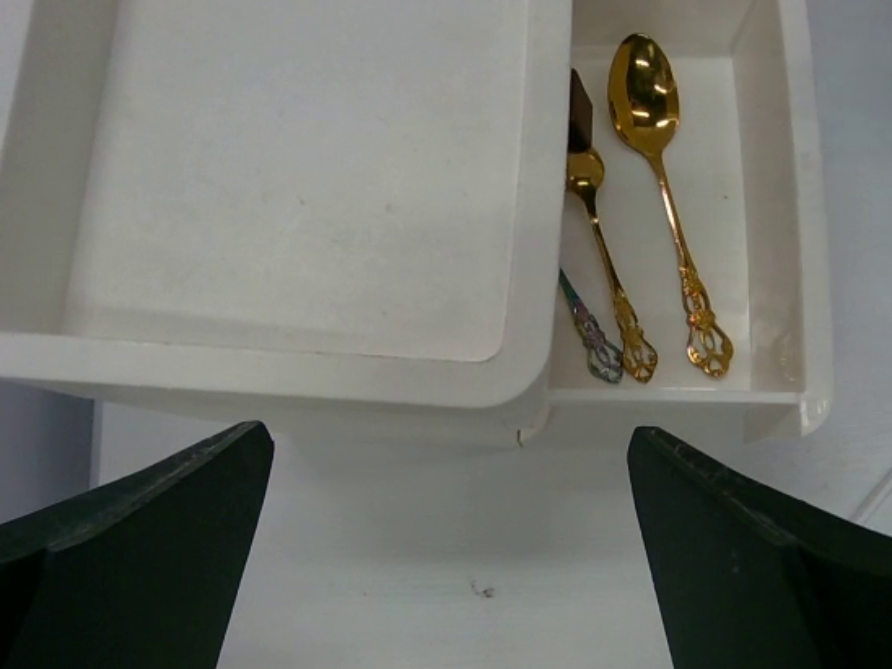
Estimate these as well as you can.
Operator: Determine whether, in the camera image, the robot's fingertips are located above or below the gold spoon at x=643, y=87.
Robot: Below.
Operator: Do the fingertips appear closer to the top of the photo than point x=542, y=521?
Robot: Yes.
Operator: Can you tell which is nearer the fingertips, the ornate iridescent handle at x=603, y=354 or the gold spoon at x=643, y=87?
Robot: The ornate iridescent handle.
